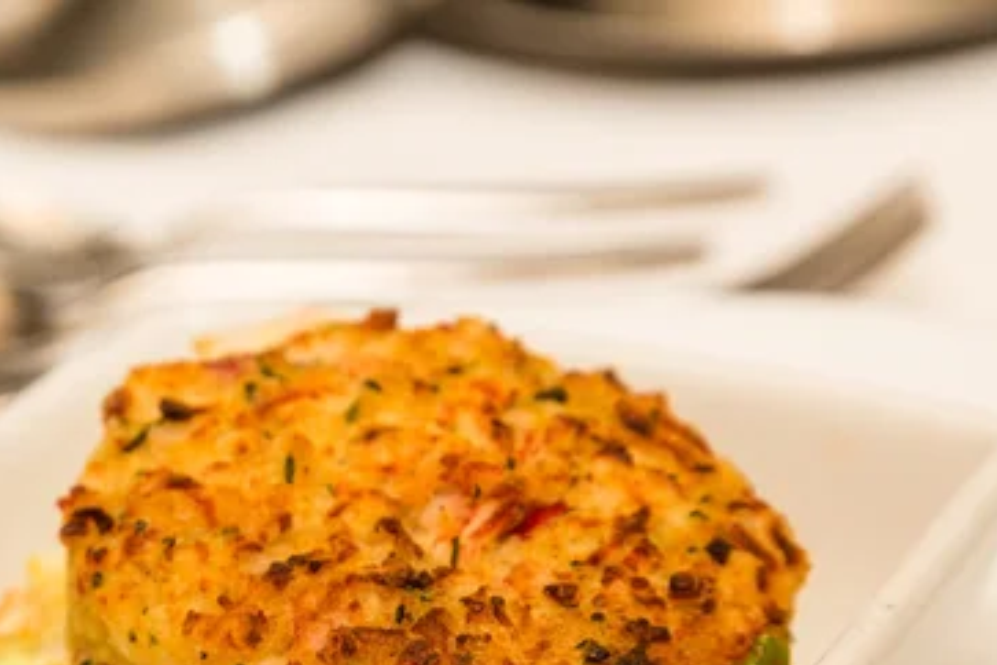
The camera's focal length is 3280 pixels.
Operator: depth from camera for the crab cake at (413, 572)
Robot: Somewhere near 32.6 cm.
